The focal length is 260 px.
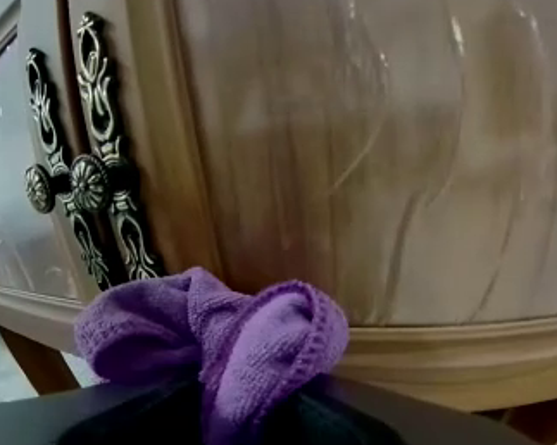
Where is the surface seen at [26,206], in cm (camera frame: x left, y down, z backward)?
(16.4, -1.4, -12.6)

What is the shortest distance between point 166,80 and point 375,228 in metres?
0.095

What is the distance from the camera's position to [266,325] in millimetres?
81

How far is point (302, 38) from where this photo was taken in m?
0.080

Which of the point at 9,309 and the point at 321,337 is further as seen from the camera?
the point at 9,309

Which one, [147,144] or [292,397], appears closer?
[292,397]

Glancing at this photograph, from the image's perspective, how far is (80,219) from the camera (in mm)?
104

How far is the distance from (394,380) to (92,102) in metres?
0.180

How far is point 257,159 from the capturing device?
0.311 feet

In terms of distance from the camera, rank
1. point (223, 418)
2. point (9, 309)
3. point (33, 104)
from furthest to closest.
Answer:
1. point (9, 309)
2. point (33, 104)
3. point (223, 418)

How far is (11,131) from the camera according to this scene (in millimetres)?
112

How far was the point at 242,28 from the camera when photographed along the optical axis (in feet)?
0.266

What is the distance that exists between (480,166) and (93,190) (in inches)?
5.38

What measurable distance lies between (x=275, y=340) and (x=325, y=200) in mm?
51

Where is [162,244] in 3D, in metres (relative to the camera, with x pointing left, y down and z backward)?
(0.050, 0.009, -0.105)

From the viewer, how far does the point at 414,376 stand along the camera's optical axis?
0.103 meters

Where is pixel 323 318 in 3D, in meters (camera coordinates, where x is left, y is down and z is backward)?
(-0.015, 0.032, -0.083)

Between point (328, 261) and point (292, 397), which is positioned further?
point (328, 261)

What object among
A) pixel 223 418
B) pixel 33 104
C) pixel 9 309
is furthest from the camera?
pixel 9 309

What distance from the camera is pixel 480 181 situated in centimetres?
8.2

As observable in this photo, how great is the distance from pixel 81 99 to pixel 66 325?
0.152m

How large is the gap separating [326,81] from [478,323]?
11.5 centimetres

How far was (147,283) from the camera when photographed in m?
0.097
